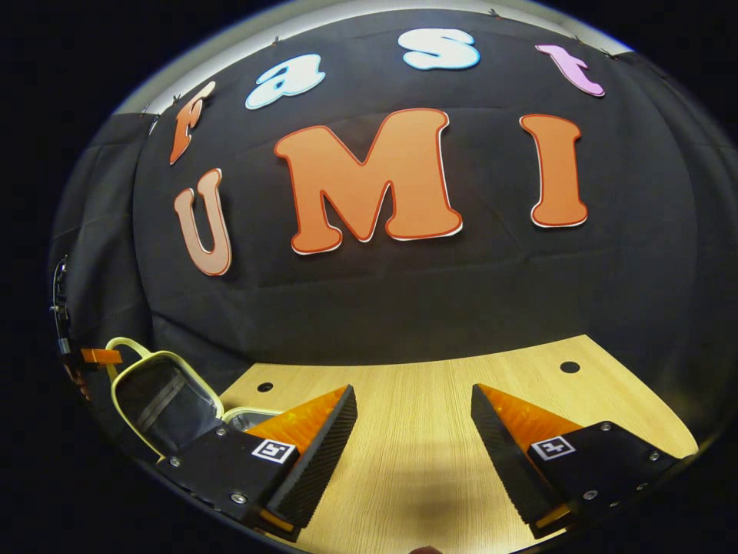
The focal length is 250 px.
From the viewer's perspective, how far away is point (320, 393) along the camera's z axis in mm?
655

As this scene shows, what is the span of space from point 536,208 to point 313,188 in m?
0.482

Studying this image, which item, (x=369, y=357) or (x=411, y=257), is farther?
(x=369, y=357)

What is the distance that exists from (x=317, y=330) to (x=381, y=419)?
1.082 feet

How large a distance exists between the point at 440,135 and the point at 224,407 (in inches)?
41.26

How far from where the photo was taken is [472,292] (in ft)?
1.741

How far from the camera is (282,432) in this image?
0.090m

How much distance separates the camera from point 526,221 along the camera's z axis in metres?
0.430

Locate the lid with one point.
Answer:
(158,399)

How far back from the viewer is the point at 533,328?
0.533 meters

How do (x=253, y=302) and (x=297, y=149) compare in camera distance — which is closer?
(x=297, y=149)

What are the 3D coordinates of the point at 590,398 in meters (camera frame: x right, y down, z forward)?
(0.491, 0.319, 0.324)

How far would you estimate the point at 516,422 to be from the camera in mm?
81

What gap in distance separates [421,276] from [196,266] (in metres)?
0.739

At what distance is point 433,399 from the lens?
53.2 cm

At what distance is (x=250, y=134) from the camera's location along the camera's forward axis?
48.5 cm

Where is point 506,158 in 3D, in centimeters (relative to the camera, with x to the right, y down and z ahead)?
(26.5, -27.5, 38.7)

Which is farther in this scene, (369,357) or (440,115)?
(369,357)
